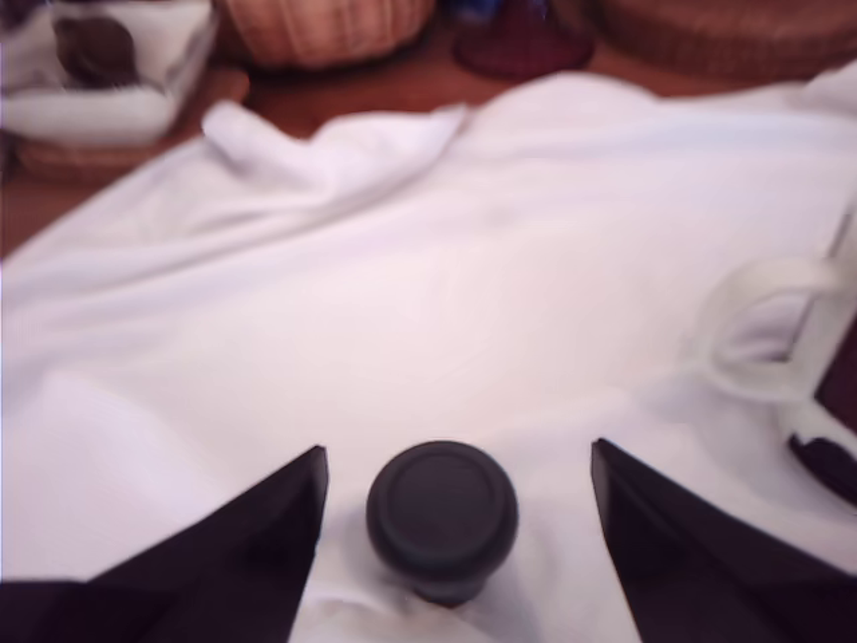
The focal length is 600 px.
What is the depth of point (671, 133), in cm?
30.2
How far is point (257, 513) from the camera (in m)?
0.10
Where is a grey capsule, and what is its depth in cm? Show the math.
Pixel: (442, 520)
Endpoints: (390, 462), (497, 569)
Apparent size = √((497 − 390)² + (569 − 462)²) = 151 px
Real size ≈ 3.6 cm
Depth = focal length × real size ÷ apparent size = 600 × 3.6 ÷ 151 = 14.3 cm
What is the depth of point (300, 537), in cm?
11.3
